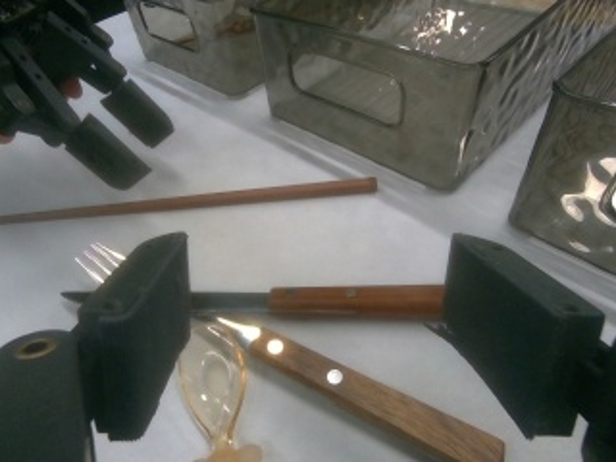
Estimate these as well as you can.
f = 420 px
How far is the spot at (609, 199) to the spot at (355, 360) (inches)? 4.8 in.
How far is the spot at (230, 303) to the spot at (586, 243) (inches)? 6.4 in.
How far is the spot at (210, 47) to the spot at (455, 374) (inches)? 10.8 in.
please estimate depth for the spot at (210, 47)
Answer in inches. 12.2 in.
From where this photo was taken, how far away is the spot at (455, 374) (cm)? 17.3 cm.
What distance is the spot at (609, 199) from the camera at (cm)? 17.6 cm.
